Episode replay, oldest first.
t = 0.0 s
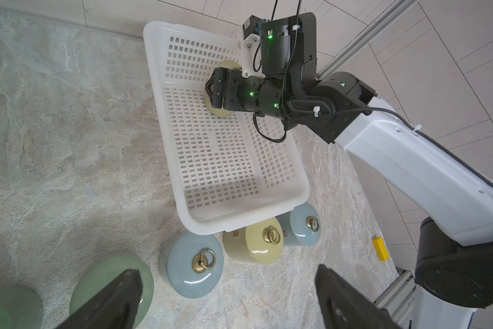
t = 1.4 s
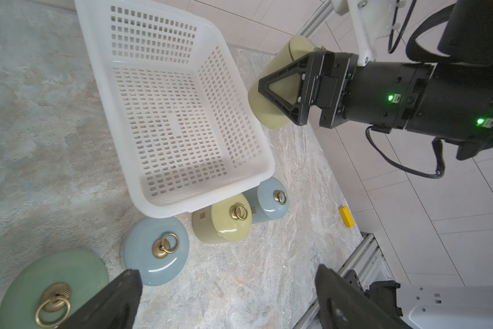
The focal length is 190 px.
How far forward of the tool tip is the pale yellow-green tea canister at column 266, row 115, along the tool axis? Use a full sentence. Looking down the gripper's axis, the fingertips are behind the pale yellow-green tea canister at column 266, row 115 by 8.9 in.
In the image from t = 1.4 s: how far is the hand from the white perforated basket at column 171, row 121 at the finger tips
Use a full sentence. The Euclidean distance from the gripper fingertips to the white perforated basket at column 171, row 121 is 13.8 in.
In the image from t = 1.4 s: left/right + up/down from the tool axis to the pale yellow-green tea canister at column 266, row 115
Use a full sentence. The in-plane displacement between the gripper axis and the pale yellow-green tea canister at column 266, row 115 amounts to 2.1 in to the right and 0.9 in up.
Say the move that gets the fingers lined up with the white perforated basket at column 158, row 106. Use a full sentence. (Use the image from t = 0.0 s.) Before approaching the white perforated basket at column 158, row 106, the arm must first move 4.2 in to the left and 1.3 in up.
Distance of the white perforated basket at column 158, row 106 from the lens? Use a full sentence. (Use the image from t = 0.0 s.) By my estimate, the white perforated basket at column 158, row 106 is 11.1 in from the camera.
